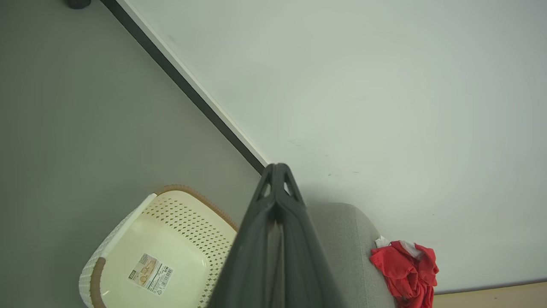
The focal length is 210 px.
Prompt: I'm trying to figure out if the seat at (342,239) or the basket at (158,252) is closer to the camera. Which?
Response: the basket

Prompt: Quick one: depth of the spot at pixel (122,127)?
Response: about 486 millimeters

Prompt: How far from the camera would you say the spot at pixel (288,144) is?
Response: about 750 millimeters

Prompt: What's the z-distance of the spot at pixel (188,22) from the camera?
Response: about 542 millimeters

